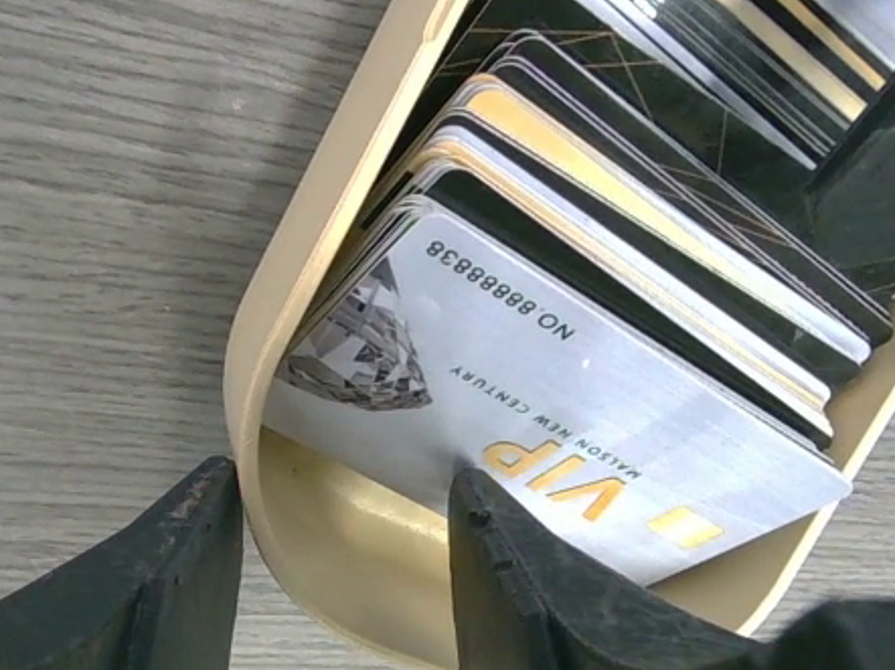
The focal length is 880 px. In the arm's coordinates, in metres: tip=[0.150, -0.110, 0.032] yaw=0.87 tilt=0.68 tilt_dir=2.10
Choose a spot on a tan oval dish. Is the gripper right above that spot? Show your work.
Tan oval dish: pixel (353, 543)
Going straight down, the gripper lands at: (332, 474)
Gap right in the picture ≈ 0.003 m
Gap up in the picture ≈ -0.011 m
Picture right, in the arm's axes = (cos(yaw), sin(yaw)) = (cos(0.87), sin(0.87)) = (0.645, 0.764)
Picture up, in the arm's axes = (-sin(yaw), cos(yaw)) = (-0.764, 0.645)
Move = gap right * picture right + gap up * picture up = 0.003 * (0.645, 0.764) + (-0.011) * (-0.764, 0.645) = (0.010, -0.005) m
New position = tip + move = (0.150, -0.110) + (0.010, -0.005) = (0.160, -0.115) m
Length of the move = sqrt(0.010^2 + (-0.005)^2) = 0.011 m
Lined up (within 0.02 m)? 0.011 < 0.02, so yes
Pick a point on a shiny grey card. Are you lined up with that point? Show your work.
Shiny grey card: pixel (460, 365)
Going straight down, the gripper lands at: (332, 474)
Gap right in the picture ≈ 0.014 m
Gap up in the picture ≈ 0.024 m
Picture right, in the arm's axes = (cos(yaw), sin(yaw)) = (cos(0.87), sin(0.87)) = (0.645, 0.764)
Picture up, in the arm's axes = (-sin(yaw), cos(yaw)) = (-0.764, 0.645)
Move = gap right * picture right + gap up * picture up = 0.014 * (0.645, 0.764) + 0.024 * (-0.764, 0.645) = (-0.009, 0.026) m
New position = tip + move = (0.150, -0.110) + (-0.009, 0.026) = (0.141, -0.084) m
Length of the move = sqrt((-0.009)^2 + 0.026^2) = 0.028 m
Lined up (within 0.02 m)? 0.028 >= 0.02, so no
